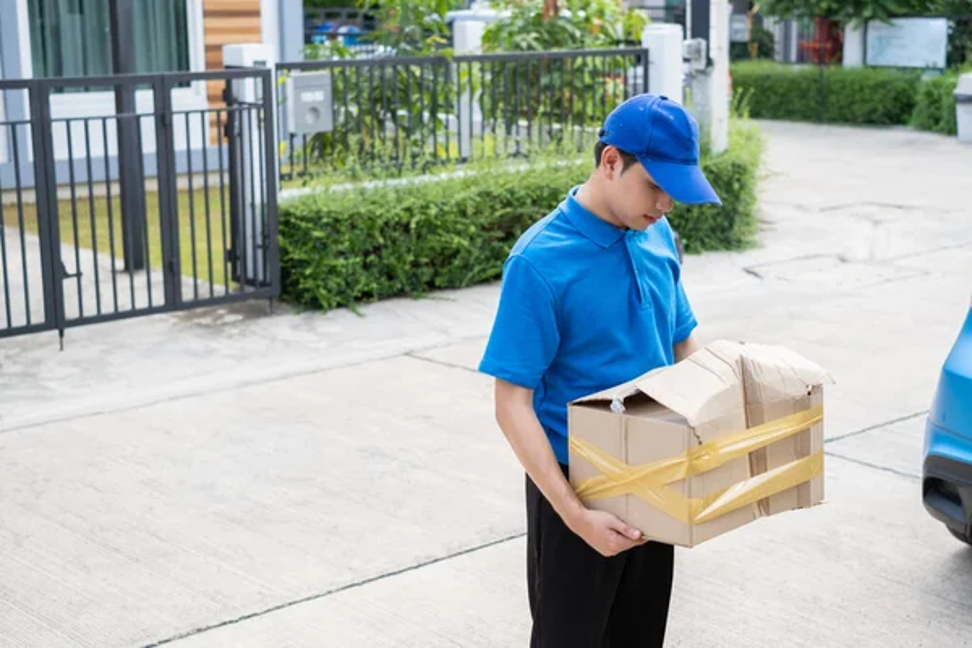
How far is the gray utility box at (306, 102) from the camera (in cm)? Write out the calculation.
Edge pixels: (309, 71), (309, 134)
Real span ≈ 40.0 cm
Span in pixels = 134 - 71 = 63 px
Focal length ≈ 1470 px
Distance from the camera = focal length · real span / span in pixels = 1470 · 40.0 / 63 = 933.3 cm
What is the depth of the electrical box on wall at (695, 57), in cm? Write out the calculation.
Edge pixels: (694, 38), (694, 71)
Real span ≈ 26.9 cm
Span in pixels = 71 - 38 = 33 px
Distance from the camera = focal length · real span / span in pixels = 1470 · 26.9 / 33 = 1198.3 cm
